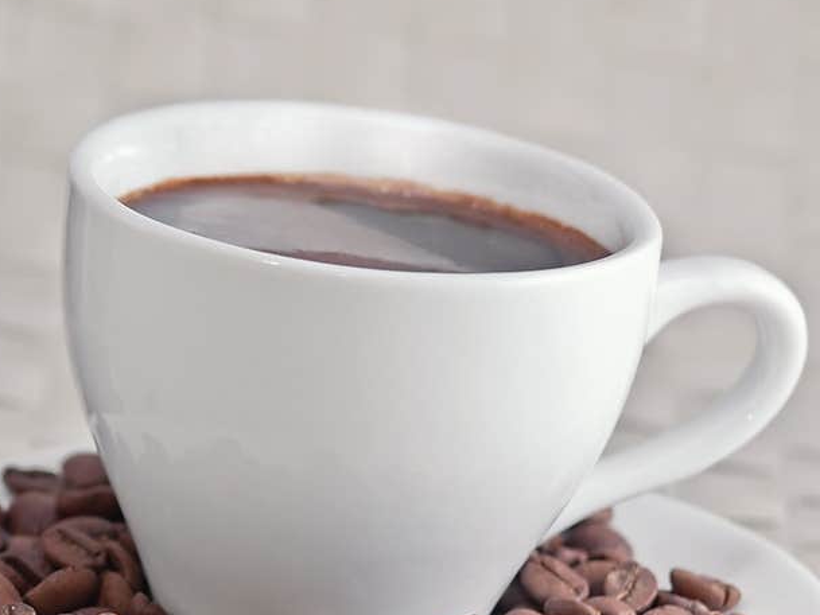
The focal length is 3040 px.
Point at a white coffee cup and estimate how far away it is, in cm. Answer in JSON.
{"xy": [373, 376], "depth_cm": 39.2}
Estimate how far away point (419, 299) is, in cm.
38.8
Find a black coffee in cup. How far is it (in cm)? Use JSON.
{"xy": [364, 222], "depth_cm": 43.4}
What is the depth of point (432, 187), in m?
0.452
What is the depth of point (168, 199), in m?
0.433
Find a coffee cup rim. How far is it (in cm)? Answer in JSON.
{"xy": [356, 273], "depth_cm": 38.7}
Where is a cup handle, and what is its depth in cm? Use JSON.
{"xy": [731, 404], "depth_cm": 44.0}
